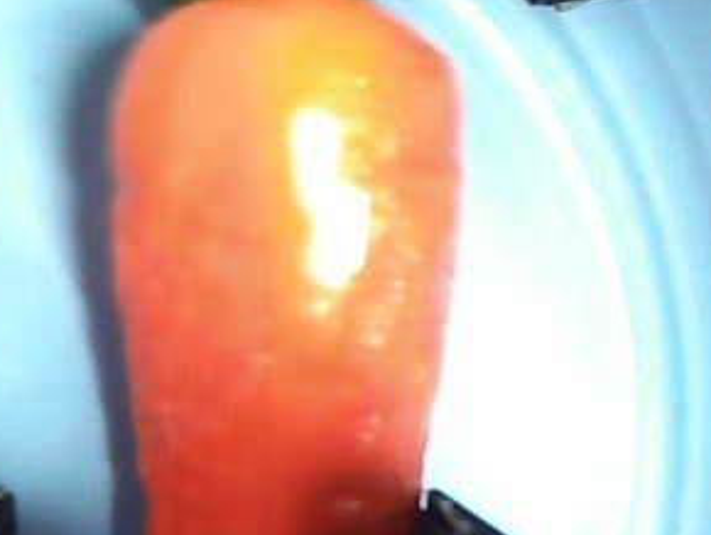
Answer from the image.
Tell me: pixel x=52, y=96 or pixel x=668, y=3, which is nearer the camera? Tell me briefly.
Pixel x=52, y=96, I think.

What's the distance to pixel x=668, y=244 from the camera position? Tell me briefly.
Maybe 19 cm.

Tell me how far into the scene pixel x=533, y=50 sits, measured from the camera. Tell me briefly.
Approximately 18 cm.

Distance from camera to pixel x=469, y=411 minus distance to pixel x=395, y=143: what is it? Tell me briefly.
Looks like 5 cm.

